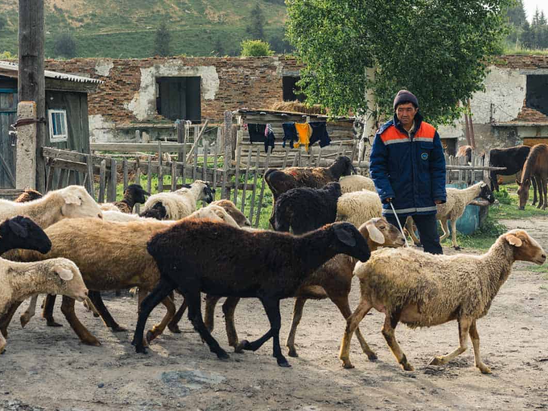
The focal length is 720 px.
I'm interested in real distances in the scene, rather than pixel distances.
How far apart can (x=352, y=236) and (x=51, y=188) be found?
6.00 meters

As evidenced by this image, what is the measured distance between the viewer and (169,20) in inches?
2358

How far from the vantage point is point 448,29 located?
1848cm

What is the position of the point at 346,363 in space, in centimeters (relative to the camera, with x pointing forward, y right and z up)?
(619, 62, -136)

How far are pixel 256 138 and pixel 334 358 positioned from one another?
49.1 feet

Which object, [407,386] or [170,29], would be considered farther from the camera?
[170,29]

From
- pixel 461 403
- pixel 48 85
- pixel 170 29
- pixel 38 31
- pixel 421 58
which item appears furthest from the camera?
pixel 170 29

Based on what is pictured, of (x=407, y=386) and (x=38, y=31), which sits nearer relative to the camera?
(x=407, y=386)

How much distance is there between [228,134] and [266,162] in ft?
28.8

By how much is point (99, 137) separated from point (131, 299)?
75.3ft

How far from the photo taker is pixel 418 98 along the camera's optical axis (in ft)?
62.9

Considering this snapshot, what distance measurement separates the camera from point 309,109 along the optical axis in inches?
1087

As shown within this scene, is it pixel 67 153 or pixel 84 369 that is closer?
pixel 84 369

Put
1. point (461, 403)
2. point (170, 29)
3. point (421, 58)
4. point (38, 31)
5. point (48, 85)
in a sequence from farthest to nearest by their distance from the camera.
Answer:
point (170, 29)
point (421, 58)
point (48, 85)
point (38, 31)
point (461, 403)

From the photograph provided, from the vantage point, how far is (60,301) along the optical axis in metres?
8.10

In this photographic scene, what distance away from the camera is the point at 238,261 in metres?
6.05

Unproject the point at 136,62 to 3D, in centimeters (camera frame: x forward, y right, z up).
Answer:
(3061, -583, 610)

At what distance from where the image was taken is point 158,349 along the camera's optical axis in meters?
6.28

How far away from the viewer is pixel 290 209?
977 cm

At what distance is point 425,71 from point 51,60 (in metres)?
17.6

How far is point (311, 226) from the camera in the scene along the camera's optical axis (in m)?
9.80

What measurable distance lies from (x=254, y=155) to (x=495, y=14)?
8.80m

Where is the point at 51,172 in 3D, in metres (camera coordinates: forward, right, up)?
(10.42, -3.22, 0.48)
